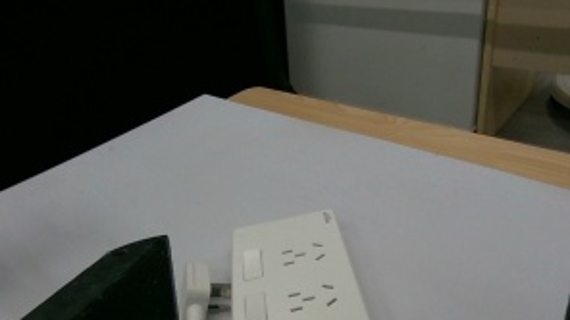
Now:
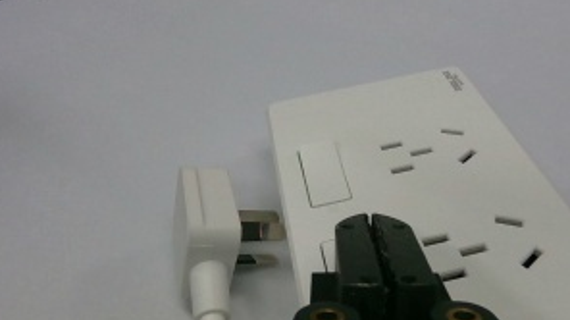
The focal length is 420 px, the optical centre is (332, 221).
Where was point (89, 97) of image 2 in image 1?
[139, 219]
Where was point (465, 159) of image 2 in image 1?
[318, 258]
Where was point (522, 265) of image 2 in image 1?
[327, 305]
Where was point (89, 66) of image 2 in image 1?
[139, 200]
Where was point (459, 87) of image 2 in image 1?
[328, 221]
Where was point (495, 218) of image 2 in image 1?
[322, 285]
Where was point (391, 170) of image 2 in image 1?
[284, 263]
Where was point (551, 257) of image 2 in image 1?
[339, 301]
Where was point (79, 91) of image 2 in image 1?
[133, 216]
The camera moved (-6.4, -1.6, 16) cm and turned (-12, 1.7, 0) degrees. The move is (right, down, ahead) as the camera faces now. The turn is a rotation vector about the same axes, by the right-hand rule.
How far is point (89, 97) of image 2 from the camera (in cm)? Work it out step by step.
In image 1: (139, 219)
Lens distortion: small
Without the rotation = (139, 219) rotated by (12, -1.7, 0) degrees = (119, 129)
Shift in y = 129 − 97 = 32 px
Pixels from centre = 129 − 221 = -92 px
Depth = (focal length × move down − pixels from centre × move ahead) ÷ shift = (420 × (-1.6) − (-92) × 16) ÷ 32 = (-672 − (-1472)) ÷ 32 = 800 ÷ 32 = 25.0 cm
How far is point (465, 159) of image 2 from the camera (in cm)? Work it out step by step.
In image 1: (318, 258)
Lens distortion: small
Without the rotation = (318, 258) rotated by (12, -1.7, 0) degrees = (305, 170)
Shift in x = 305 − 465 = -160 px
Pixels from centre = 305 − 332 = -27 px
Depth = (focal length × move right − pixels from centre × move ahead) ÷ shift = (420 × (-6.4) − (-27) × 16) ÷ (-160) = (-2688 − (-432)) ÷ (-160) = -2256 ÷ (-160) = 14.1 cm
